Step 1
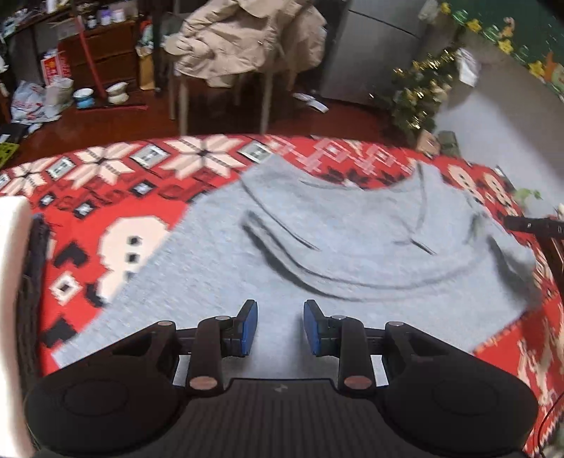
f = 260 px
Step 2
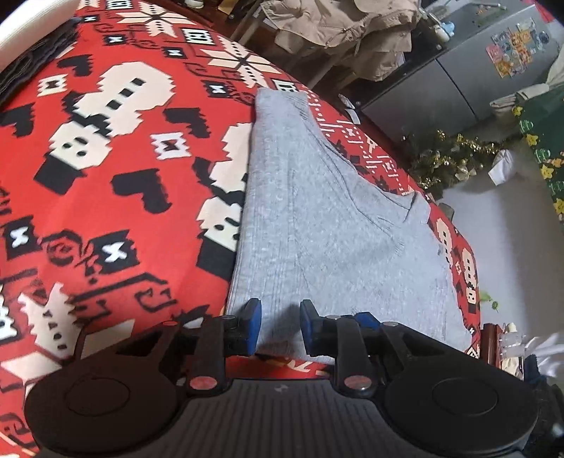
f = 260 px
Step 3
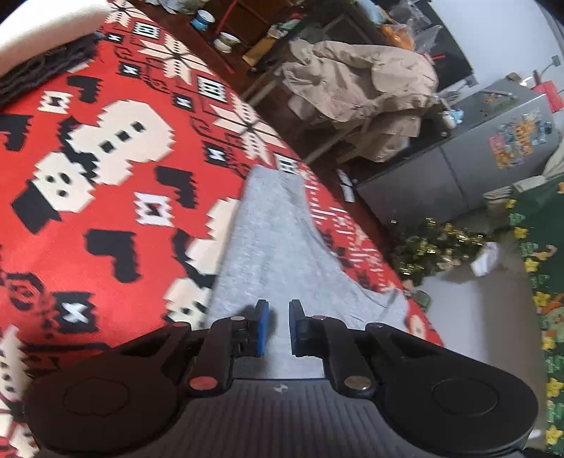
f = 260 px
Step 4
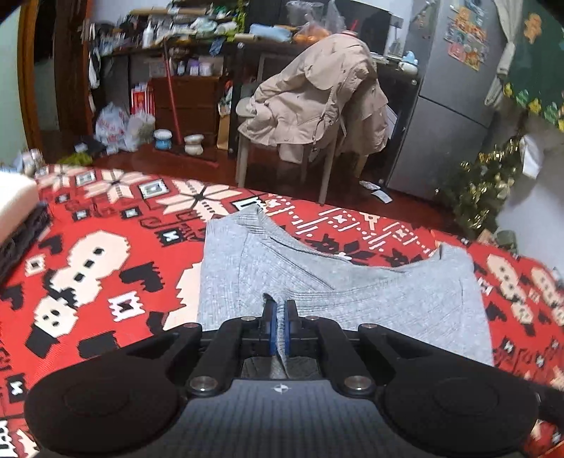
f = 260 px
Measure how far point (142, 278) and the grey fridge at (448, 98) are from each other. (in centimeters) about 152.4 centimetres
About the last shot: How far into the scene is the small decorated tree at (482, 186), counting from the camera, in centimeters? about 100.8 centimetres
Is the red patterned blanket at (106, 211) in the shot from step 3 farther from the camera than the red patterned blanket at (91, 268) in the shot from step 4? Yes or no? no
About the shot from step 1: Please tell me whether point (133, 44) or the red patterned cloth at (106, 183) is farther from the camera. point (133, 44)
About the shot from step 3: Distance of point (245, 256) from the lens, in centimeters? about 19.0 centimetres
